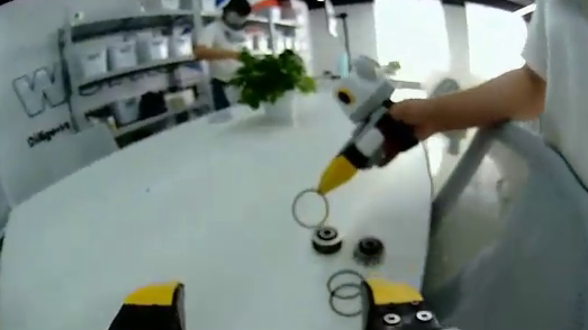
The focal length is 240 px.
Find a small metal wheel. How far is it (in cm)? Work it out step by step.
Position in the image: (325, 237)
Endpoints: (311, 240), (341, 240)
Apparent size = 341 − 311 = 30 px
True size ≈ 3.9 cm
Distance = focal length × true size / apparent size = 240 × 3.9 / 30 = 31.2 cm
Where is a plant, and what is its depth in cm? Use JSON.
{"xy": [268, 76], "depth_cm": 87.5}
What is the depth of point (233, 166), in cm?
61.4
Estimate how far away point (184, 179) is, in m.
0.58
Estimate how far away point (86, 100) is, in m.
1.90
